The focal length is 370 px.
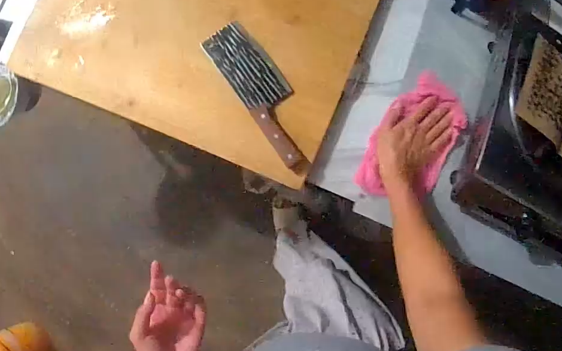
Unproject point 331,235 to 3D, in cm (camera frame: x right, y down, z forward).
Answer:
(16.8, 19.8, 120.1)

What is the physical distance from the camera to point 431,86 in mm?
604

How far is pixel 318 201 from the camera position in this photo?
124.0 cm

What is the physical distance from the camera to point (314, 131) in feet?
2.003

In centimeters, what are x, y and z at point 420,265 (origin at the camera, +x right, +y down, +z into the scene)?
(16.9, 10.6, 41.3)

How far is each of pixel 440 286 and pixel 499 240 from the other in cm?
27.5

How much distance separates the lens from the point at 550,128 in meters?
0.459

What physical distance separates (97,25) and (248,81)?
0.368 m

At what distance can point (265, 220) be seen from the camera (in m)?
1.272

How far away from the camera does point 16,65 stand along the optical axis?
2.315 feet

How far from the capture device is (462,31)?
60.3 cm

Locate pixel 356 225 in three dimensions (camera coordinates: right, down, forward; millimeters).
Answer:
(246, 160, 1178)

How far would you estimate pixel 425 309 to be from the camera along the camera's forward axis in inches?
14.31

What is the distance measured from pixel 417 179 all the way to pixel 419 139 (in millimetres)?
68

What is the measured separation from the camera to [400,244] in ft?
1.529
